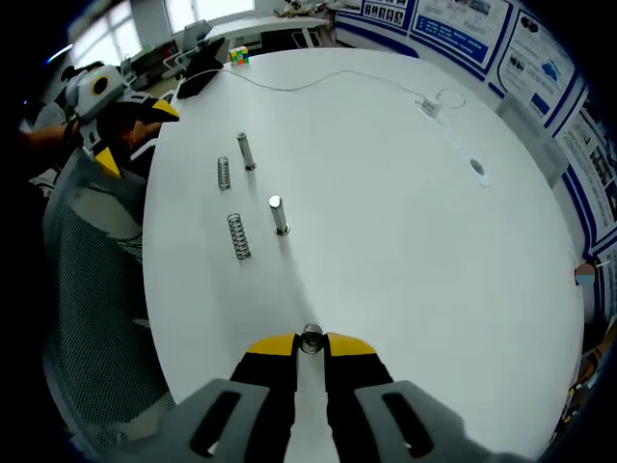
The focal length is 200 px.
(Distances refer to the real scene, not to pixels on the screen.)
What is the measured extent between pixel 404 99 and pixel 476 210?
0.306m

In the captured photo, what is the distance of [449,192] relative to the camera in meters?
0.258

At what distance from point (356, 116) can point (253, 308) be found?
34.5 centimetres

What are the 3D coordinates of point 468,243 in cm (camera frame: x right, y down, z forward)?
(22.1, 0.6, 22.7)

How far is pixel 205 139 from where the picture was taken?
0.945 ft

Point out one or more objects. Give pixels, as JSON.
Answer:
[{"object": "short upright steel pin", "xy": [311, 337]}]

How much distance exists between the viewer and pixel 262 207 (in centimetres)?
23.6

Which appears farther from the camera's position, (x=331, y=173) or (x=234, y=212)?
(x=331, y=173)

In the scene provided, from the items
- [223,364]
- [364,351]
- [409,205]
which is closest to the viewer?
[364,351]

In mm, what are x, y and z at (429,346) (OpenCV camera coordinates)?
(132, 121, 178)

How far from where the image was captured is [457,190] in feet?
0.857

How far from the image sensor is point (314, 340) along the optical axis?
4.76 inches

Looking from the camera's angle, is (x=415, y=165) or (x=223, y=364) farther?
(x=415, y=165)

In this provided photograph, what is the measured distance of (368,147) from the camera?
282mm

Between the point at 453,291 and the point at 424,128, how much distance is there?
1.021 feet

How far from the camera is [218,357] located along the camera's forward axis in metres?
0.171

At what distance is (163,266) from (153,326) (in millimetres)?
78

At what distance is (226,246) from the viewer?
0.712 ft
